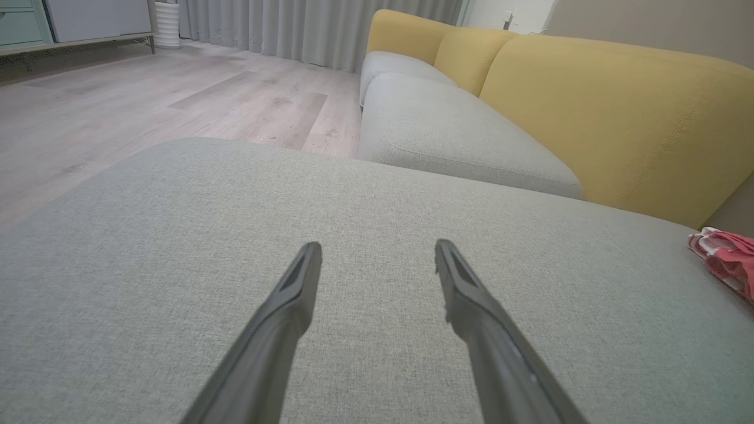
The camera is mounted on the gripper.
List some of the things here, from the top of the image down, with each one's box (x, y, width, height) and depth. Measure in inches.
gray curtain: [178, 0, 284, 72]; 127.9 in
white ribbed pot: [154, 2, 27, 47]; 101.8 in
yellow and gray sofa: [358, 10, 396, 218]; 23.7 in

